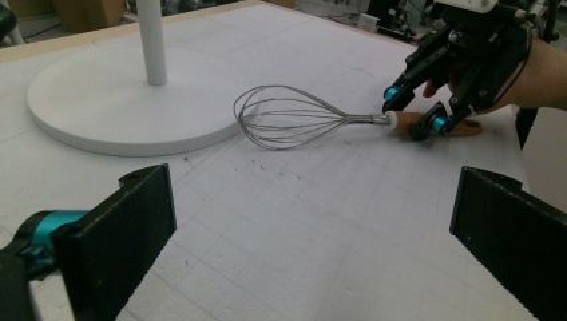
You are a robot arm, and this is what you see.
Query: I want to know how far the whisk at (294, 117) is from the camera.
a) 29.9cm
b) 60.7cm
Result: a) 29.9cm
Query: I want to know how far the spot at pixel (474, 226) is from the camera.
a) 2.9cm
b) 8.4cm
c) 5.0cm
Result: b) 8.4cm
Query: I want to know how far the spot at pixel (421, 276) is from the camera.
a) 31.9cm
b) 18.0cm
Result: b) 18.0cm
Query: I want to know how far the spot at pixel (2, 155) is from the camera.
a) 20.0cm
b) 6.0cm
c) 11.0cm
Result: a) 20.0cm
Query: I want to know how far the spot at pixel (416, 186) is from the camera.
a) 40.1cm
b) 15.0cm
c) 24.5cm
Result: c) 24.5cm
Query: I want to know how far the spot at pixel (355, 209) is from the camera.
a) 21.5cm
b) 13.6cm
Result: a) 21.5cm
